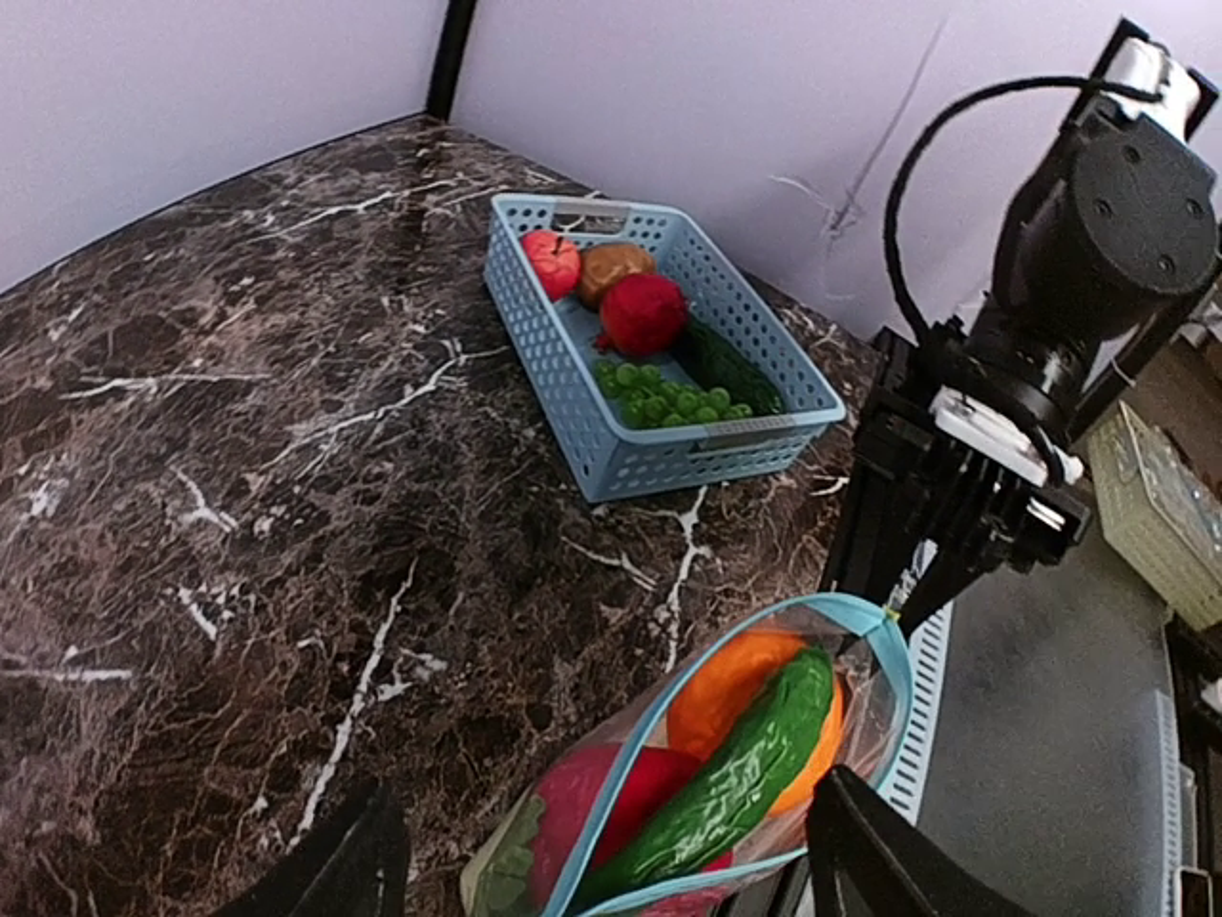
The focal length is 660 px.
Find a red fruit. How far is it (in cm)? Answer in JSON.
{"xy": [554, 256], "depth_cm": 53.9}
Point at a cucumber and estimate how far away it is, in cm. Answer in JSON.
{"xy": [770, 744], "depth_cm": 19.4}
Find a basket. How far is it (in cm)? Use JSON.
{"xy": [617, 463], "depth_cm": 41.5}
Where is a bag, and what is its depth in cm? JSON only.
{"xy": [646, 822], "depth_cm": 17.7}
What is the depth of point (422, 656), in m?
0.347
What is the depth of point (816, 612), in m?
0.233
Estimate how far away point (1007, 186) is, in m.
0.616
